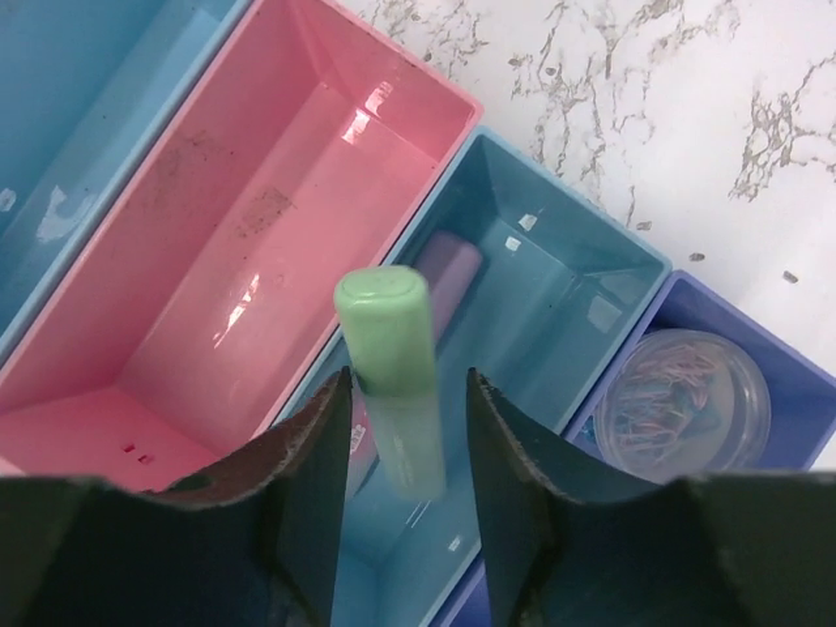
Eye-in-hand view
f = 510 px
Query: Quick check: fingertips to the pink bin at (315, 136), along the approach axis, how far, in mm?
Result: about 118 millimetres
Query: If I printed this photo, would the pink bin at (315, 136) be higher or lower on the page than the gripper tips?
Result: higher
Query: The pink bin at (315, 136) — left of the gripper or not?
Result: yes
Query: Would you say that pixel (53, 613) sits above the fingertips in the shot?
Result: no
